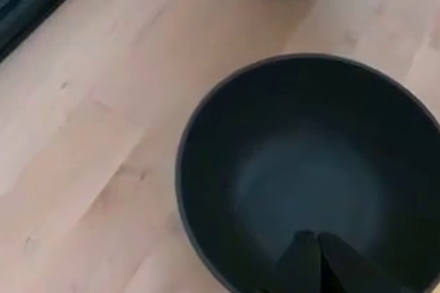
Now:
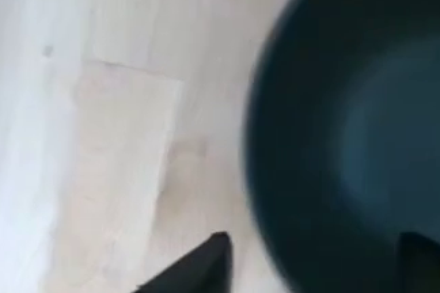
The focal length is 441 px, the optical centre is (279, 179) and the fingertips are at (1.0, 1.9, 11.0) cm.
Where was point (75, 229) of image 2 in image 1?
[18, 202]
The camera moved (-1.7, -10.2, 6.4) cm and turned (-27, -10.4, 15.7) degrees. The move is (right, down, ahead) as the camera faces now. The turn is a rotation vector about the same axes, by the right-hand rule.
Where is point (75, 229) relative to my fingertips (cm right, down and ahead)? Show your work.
Match in image 1: (18, 202)
Lens distortion: small
Corrected for the turn = (18, 202) rotated by (27, 10.4, -15.7) degrees = (93, 53)
Disparity in y = 53 − 229 = -176 px
Pixels from centre = 53 − 179 = -126 px
Depth = (focal length × move down − pixels from centre × move ahead) / disparity = (441 × (-10.2) − (-126) × 6.4) / (-176) = (-4498.2 − (-806.4)) / (-176) = -3691.8 / (-176) = 21.0 cm
Right of the camera = (x − centre x) × depth / focal length = (75 − 279) × 21.0 / 441 = -9.7 cm
Down from the camera = (y − centre y) × depth / focal length = (229 − 179) × 21.0 / 441 = 2.4 cm
Offset = (right, down, depth) − fingertips = (-9.7, 2.4, 21.0) − (1.0, 1.9, 11.0) = (-10.7, 0.5, 10.0) cm
If I closed now, would that point be between the fingertips? no
